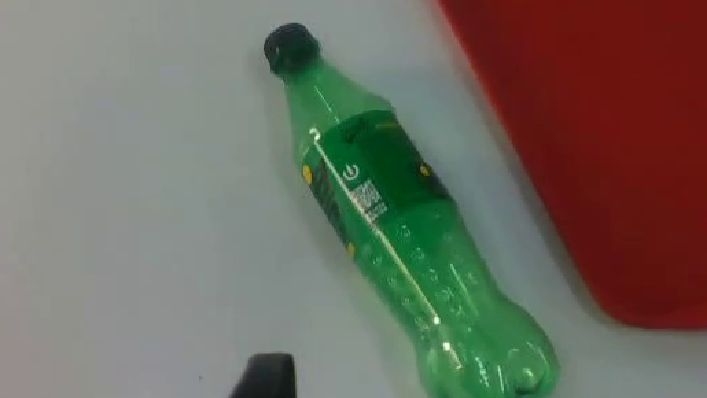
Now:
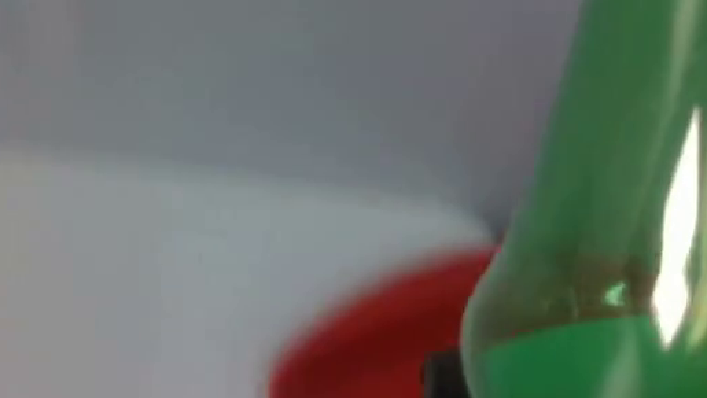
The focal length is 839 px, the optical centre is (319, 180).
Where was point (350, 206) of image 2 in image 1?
out of view
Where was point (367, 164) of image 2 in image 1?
out of view
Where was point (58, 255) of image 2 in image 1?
out of view
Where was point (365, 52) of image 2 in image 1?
out of view
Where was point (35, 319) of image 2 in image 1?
out of view
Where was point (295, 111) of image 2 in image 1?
out of view
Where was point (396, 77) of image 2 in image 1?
out of view
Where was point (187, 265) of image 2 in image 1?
out of view
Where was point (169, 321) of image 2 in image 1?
out of view
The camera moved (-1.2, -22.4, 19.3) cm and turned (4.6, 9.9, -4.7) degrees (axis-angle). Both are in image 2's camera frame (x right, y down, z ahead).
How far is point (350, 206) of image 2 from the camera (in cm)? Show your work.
Same point in image 1: out of view, so can't triangulate
Depth by eye: about 46.6 cm
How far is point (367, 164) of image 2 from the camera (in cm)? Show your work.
Same point in image 1: out of view, so can't triangulate
Depth by eye: about 47.4 cm
